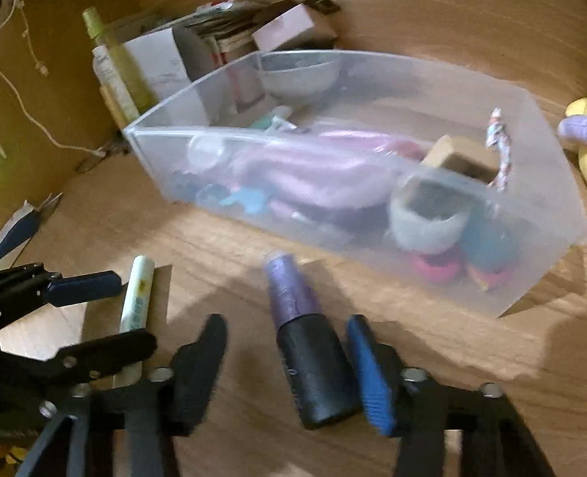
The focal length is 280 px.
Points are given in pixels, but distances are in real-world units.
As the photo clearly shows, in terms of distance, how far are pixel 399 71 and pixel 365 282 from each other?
0.17m

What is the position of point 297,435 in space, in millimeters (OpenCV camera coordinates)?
(2, 84, 98)

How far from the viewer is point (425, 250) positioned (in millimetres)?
112

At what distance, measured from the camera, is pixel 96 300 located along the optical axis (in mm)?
150

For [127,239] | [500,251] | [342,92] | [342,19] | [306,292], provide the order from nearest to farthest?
[500,251] → [306,292] → [127,239] → [342,92] → [342,19]

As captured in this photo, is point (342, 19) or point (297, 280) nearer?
point (297, 280)

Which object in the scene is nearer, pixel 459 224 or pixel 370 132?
pixel 459 224

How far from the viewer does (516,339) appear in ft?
0.33

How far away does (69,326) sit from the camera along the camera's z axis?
0.498 feet

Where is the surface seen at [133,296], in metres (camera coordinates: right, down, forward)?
(-0.097, 0.034, 0.145)

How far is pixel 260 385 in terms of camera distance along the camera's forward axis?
0.12 m

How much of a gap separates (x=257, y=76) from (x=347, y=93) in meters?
0.09

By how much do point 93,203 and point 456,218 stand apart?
1.100 ft

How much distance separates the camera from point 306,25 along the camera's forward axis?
0.22 m

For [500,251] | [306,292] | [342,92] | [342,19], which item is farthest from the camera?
[342,19]

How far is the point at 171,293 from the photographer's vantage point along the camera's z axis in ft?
0.52

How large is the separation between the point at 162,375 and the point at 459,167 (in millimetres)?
115

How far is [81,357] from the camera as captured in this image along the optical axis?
86mm

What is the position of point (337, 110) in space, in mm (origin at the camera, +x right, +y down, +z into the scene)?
(44, -125, 248)

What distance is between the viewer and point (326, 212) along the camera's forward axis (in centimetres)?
13.0

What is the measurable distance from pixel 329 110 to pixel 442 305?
0.21 meters

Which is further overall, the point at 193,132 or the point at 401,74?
the point at 401,74

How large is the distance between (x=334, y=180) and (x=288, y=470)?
12.5cm
